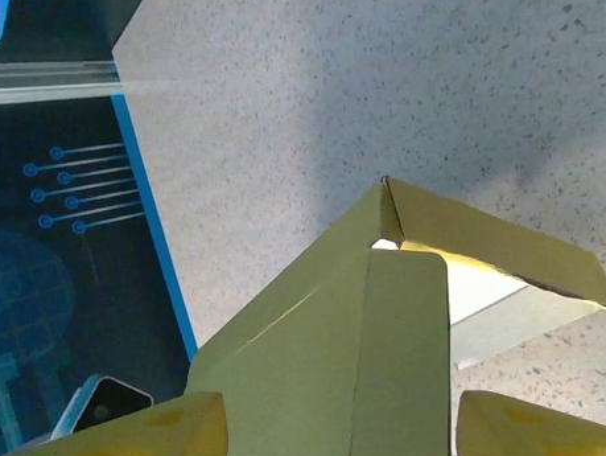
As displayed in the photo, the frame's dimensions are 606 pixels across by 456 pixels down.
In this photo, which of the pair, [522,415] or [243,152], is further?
[243,152]

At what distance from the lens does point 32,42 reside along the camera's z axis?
2.189ft

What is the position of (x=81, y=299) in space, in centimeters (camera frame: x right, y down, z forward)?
(-31.0, 10.0, 73.9)

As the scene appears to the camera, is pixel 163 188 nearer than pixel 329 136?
No

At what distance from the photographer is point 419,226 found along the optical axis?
0.538ft

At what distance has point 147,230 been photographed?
806 millimetres

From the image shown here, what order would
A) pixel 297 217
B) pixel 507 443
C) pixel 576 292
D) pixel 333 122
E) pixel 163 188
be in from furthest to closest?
pixel 163 188
pixel 297 217
pixel 333 122
pixel 576 292
pixel 507 443

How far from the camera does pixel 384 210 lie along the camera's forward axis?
163 mm

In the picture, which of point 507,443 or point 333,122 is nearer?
point 507,443

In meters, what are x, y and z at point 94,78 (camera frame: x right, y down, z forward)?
(-0.303, -0.217, 0.765)

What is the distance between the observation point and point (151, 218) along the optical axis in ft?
2.61

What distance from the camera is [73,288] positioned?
73.6cm

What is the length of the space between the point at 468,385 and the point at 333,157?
0.654 feet

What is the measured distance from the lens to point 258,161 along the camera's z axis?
19.93 inches

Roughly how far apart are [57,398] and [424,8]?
0.67 metres

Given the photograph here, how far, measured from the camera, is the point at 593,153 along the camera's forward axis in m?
0.26

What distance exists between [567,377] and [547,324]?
0.189ft

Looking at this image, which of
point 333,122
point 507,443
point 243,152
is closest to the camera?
point 507,443

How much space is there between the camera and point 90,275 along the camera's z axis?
2.463 feet

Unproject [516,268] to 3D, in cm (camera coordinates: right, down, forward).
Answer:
(7.9, 1.5, 18.5)

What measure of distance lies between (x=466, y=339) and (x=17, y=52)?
668mm

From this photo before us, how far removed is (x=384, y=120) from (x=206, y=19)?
258 mm

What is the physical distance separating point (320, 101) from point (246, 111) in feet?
0.37
